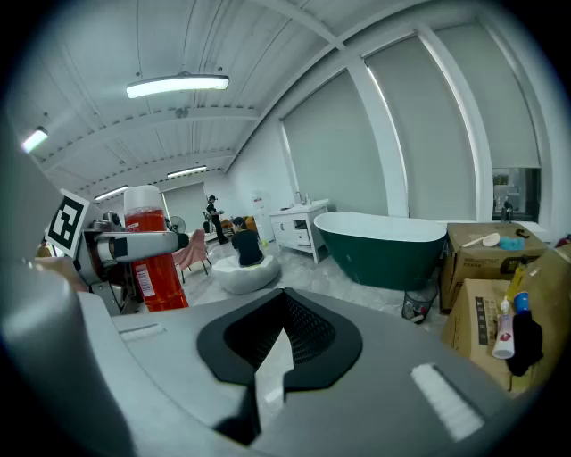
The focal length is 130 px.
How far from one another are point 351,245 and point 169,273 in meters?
1.177

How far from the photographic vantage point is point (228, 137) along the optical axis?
115.28 inches

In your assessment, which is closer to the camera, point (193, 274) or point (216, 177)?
point (193, 274)

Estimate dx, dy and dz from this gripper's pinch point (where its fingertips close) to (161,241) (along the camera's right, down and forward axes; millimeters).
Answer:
(-134, -33, 16)

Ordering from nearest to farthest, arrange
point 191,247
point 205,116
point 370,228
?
point 370,228 → point 205,116 → point 191,247

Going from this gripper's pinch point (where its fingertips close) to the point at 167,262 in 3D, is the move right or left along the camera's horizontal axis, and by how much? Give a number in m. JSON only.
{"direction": "left", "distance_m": 0.146}

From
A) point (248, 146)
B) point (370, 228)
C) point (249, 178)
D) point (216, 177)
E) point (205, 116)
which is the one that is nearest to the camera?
point (370, 228)

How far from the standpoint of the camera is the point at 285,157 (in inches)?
92.37

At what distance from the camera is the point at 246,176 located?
3.808 metres

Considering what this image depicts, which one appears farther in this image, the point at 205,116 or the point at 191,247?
the point at 191,247

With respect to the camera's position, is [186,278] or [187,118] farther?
[186,278]

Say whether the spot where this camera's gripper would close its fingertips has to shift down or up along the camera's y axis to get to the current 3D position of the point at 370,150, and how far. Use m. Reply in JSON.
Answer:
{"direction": "up", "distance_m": 0.944}

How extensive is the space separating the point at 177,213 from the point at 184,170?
208.9 centimetres

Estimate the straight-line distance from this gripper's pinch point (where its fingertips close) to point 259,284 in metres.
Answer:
1.494

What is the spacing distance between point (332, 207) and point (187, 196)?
529.9 cm

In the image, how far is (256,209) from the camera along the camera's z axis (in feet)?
10.517

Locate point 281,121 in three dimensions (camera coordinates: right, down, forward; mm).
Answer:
(-75, -1985, 2254)

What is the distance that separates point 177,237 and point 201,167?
4444 mm

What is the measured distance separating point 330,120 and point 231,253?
3251 millimetres

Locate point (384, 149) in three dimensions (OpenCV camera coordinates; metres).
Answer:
(1.050, -0.795, 1.141)

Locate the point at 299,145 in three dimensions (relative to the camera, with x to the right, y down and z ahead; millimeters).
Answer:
(242, -1376, 2148)

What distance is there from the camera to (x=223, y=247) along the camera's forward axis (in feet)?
11.845

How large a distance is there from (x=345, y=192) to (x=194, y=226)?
5.389 m

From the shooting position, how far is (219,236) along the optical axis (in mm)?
4165

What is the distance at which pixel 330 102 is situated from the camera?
1.458 meters

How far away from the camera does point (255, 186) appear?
3.539m

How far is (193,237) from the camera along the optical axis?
213.2cm
